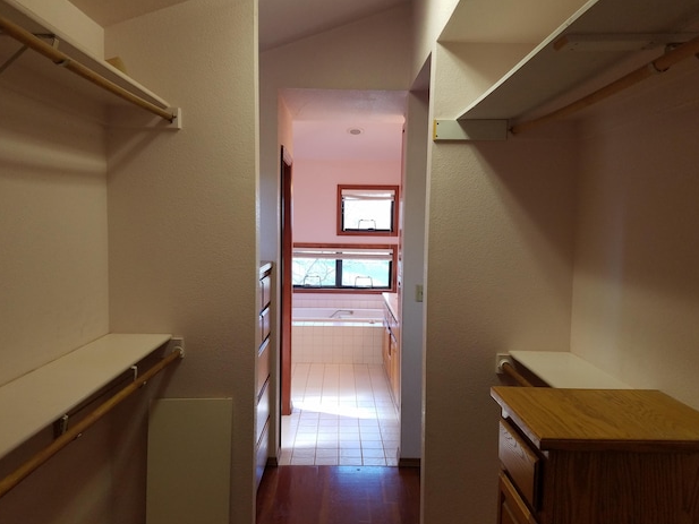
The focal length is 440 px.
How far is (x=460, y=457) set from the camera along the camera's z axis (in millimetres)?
1906

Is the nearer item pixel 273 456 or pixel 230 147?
pixel 230 147

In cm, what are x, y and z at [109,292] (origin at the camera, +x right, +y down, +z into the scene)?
(-99, 13, 182)

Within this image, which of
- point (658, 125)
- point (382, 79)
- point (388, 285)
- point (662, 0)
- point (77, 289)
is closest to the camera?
point (662, 0)

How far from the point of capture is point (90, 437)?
169cm

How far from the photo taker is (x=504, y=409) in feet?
4.09

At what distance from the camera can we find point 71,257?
5.16 ft

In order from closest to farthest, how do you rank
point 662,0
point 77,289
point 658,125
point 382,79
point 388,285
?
point 662,0 < point 658,125 < point 77,289 < point 382,79 < point 388,285

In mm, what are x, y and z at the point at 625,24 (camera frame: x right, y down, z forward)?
(606, -521, 962)

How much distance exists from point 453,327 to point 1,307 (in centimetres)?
157

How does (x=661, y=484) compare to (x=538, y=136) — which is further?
(x=538, y=136)

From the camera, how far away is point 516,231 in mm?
1856

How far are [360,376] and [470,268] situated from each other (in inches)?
115

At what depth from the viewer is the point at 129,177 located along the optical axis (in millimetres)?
1805

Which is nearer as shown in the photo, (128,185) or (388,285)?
(128,185)

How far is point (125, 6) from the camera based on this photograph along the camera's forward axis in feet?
5.52

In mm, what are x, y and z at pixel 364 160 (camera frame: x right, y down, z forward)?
(193, -1333, 5753)

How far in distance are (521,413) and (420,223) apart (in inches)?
63.4

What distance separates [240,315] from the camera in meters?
1.85

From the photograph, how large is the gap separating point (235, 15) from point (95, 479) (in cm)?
192

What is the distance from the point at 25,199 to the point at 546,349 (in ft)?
6.49

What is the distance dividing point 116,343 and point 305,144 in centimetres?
390

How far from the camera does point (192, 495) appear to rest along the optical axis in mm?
1828
